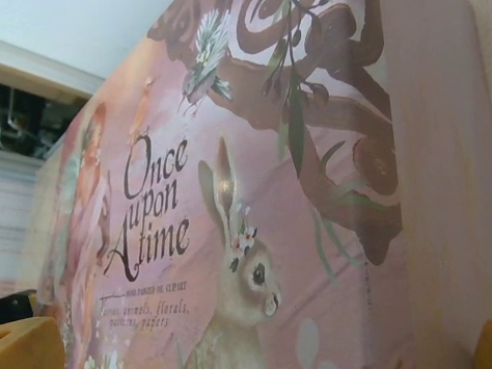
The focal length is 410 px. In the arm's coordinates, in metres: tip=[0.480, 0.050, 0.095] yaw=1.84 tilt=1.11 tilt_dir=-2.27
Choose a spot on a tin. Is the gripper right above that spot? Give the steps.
Tin: pixel (277, 202)
Where the gripper would land: (273, 345)
Gap right in the image ≈ 0.013 m
Gap up in the image ≈ 0.030 m
Image right, in the arm's axes = (cos(yaw), sin(yaw)) = (cos(1.84), sin(1.84)) = (-0.266, 0.964)
Image up, in the arm's axes = (-sin(yaw), cos(yaw)) = (-0.964, -0.266)
Move = gap right × image right + gap up × image up = 0.013 × (-0.266, 0.964) + 0.030 × (-0.964, -0.266) = (-0.032, 0.005) m
New position = tip + move = (0.480, 0.050) + (-0.032, 0.005) = (0.448, 0.055) m
Distance to move = √((-0.032)² + 0.005²) = 0.032 m
Lined up (within 0.02 m)? 0.032 ≥ 0.02, so no
